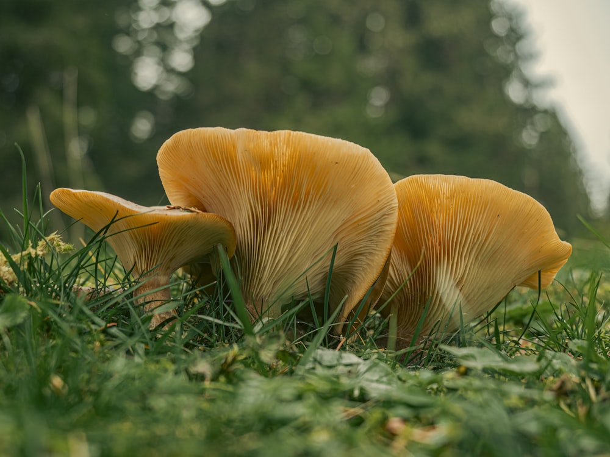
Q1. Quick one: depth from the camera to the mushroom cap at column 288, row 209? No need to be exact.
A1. About 26 cm.

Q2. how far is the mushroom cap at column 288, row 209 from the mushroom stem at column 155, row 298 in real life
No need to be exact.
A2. Estimated: 5 cm.

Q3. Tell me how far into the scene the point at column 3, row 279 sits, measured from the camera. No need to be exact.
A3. That's 24 cm.

